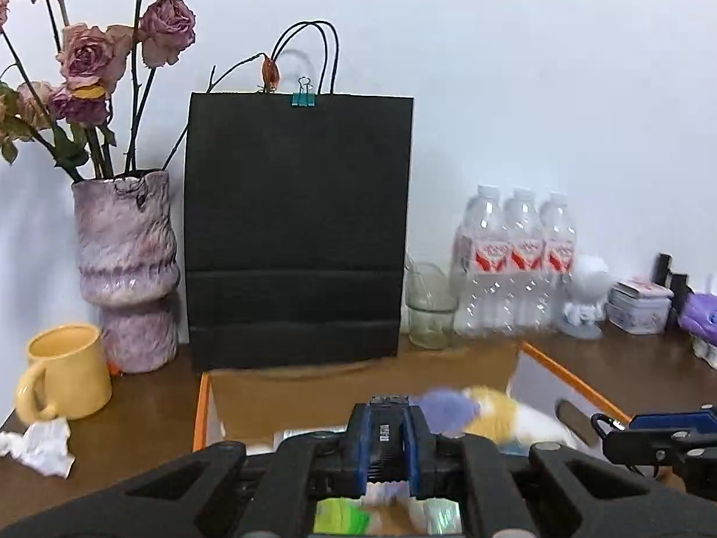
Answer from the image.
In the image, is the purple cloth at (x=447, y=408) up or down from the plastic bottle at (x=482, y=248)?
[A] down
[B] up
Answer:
[A] down
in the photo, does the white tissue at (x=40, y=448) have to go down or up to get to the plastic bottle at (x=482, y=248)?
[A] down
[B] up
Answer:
[B] up
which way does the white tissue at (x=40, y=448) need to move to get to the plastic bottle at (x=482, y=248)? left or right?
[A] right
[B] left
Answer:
[A] right
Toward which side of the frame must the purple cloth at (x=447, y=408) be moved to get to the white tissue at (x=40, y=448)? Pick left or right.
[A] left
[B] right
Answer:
[A] left
